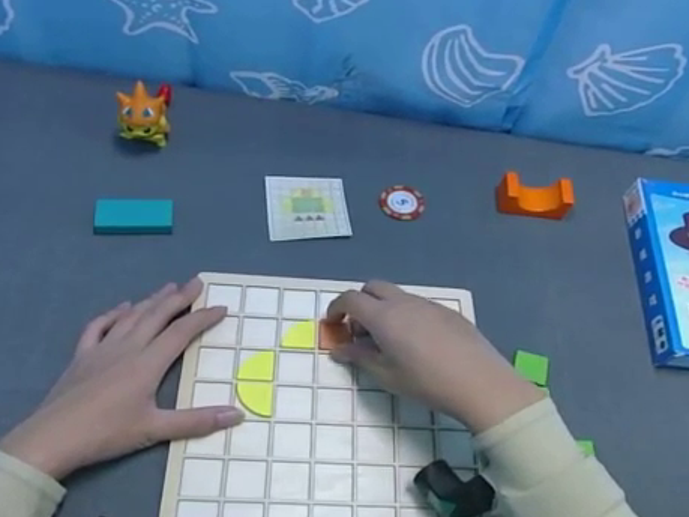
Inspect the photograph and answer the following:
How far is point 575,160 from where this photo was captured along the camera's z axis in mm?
686

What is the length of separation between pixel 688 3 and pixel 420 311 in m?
0.358

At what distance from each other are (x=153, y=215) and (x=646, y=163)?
1.560 feet

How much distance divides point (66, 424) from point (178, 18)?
392 millimetres

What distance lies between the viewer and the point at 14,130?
64.0 centimetres

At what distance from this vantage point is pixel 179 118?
0.672 m

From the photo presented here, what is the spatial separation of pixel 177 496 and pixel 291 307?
0.561 feet

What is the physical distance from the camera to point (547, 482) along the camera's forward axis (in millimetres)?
407

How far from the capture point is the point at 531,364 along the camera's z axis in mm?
559

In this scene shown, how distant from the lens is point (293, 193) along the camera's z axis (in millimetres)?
624

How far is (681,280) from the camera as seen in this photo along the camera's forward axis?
0.585m

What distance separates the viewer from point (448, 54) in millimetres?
619

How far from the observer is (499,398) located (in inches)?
16.88

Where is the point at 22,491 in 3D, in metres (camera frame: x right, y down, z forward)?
(-0.182, 0.146, 0.412)

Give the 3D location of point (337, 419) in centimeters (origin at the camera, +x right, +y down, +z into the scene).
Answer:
(-0.5, 12.7, 52.0)

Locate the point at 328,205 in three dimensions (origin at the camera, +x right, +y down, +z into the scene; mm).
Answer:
(-14, -52, 621)

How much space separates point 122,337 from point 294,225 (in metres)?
0.180
